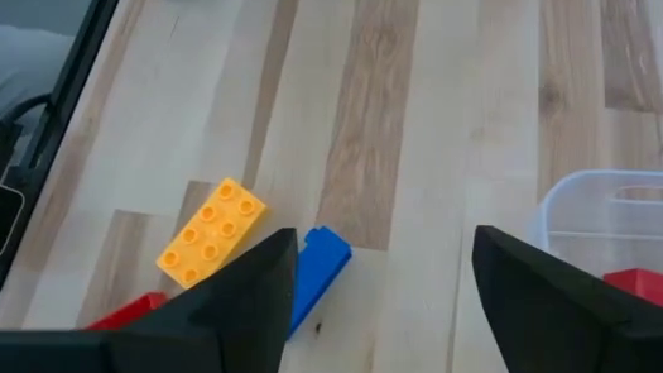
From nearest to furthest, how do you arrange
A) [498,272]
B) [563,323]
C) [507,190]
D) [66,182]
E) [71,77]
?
[563,323]
[498,272]
[507,190]
[66,182]
[71,77]

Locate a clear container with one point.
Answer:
(645, 230)

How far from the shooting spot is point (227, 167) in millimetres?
271

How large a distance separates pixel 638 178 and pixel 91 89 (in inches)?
14.70

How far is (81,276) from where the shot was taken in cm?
25.8

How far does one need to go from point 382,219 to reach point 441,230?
0.037 meters

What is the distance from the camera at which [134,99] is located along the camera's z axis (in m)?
0.292

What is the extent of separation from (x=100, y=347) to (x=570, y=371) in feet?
0.225

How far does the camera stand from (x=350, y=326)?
0.236 m

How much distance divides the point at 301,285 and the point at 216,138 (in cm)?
12.2

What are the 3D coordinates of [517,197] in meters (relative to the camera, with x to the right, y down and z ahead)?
(0.115, 0.007, 0.250)

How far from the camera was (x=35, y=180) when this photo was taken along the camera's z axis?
0.277 m

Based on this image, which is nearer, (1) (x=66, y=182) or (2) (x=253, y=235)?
(2) (x=253, y=235)

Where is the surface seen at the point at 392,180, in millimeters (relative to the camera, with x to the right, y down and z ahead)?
(39, -4, 260)

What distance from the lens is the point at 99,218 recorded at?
26.8 centimetres

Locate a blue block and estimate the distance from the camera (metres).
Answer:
(318,263), 0.217 metres

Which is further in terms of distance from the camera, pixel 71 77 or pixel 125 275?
pixel 71 77

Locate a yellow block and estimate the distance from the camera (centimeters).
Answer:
(210, 235), 23.8 centimeters

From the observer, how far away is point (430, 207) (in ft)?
0.828

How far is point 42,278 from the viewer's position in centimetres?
26.0
